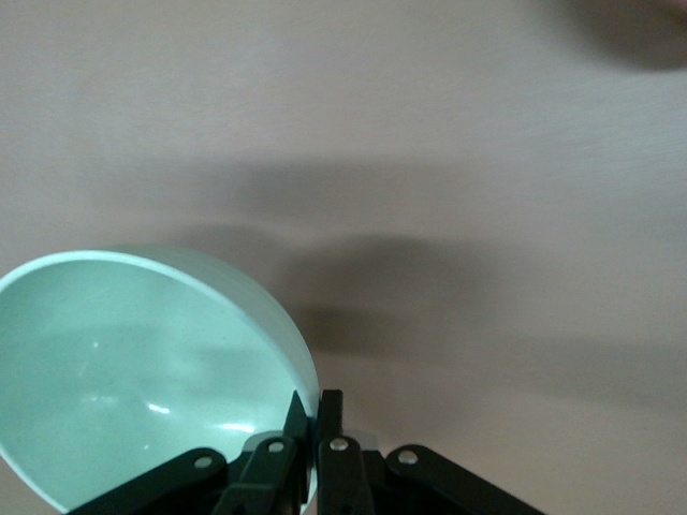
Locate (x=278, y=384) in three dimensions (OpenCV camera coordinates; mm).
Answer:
(-32, 58, 193)

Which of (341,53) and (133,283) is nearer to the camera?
(133,283)

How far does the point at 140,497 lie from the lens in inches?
3.73

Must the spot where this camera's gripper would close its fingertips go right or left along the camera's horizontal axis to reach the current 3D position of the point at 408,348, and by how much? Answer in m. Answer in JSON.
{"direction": "right", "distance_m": 0.047}

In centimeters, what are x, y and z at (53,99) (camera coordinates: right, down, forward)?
(-18.1, -9.9, 25.4)

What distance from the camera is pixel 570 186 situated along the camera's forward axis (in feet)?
0.649

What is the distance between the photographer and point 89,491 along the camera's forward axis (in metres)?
0.170

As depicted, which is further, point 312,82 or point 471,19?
point 312,82

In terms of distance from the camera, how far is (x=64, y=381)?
0.577 ft

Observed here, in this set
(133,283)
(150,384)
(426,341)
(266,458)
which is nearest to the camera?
(266,458)

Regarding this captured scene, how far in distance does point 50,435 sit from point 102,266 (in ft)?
0.239

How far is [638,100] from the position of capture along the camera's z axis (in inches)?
7.16

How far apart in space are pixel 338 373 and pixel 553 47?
0.204 metres

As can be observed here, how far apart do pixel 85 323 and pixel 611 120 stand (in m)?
0.249

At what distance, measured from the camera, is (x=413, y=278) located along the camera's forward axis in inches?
8.97

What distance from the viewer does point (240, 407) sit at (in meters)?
0.200

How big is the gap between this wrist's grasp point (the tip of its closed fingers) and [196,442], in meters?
0.073

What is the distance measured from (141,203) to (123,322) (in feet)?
0.332

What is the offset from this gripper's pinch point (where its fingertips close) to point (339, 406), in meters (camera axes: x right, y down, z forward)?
(0.009, -0.008, -0.018)

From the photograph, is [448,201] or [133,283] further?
[448,201]

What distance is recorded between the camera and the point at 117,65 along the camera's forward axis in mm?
239

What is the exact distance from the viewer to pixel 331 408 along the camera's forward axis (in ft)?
0.471

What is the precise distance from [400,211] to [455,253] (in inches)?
1.43

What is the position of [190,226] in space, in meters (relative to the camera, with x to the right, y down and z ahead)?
(-0.096, -0.020, 0.255)

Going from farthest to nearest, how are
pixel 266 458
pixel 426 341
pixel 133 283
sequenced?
pixel 426 341
pixel 133 283
pixel 266 458

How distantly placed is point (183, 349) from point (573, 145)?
0.209 metres

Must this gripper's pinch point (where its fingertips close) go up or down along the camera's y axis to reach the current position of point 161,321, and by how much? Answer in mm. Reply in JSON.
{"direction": "up", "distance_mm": 31}
